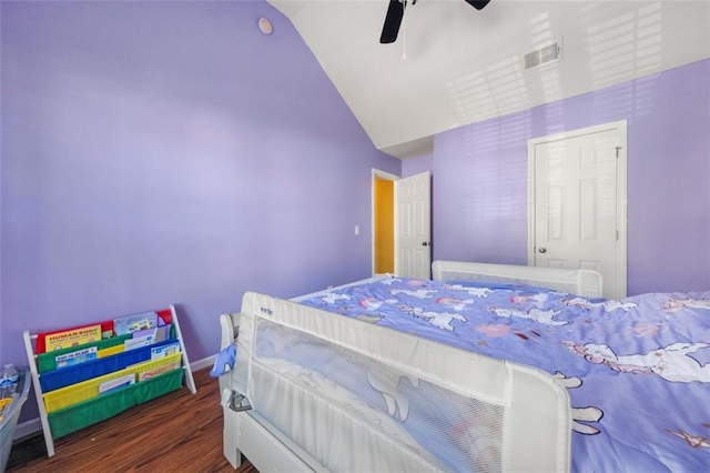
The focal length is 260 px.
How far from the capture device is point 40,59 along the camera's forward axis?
1433 mm

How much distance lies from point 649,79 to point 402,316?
288 centimetres

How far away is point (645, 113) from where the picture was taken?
2199 mm

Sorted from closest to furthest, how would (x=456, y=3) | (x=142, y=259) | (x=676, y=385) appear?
(x=676, y=385) < (x=142, y=259) < (x=456, y=3)

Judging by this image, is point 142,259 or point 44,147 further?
point 142,259

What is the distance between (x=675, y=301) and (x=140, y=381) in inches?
114

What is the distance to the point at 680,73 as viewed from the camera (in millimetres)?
2051

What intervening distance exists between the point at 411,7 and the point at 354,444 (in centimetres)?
295

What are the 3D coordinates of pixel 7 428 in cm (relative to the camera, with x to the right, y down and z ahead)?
(-140, 77, 105)

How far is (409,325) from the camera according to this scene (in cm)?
125

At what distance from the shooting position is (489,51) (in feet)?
7.73

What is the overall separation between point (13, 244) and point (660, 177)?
439cm

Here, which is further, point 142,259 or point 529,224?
point 529,224

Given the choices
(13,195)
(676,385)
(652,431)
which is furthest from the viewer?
(13,195)

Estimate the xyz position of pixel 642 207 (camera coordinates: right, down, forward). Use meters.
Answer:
(2.43, -0.25, 2.21)

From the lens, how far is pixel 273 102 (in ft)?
8.36

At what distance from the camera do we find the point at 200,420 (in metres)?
1.51

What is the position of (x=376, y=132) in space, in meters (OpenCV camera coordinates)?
(0.30, -1.45, 3.67)

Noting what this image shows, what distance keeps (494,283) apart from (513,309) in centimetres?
56

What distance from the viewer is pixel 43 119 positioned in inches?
56.9

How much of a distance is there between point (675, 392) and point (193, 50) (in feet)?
10.1

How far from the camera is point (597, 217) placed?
7.93ft
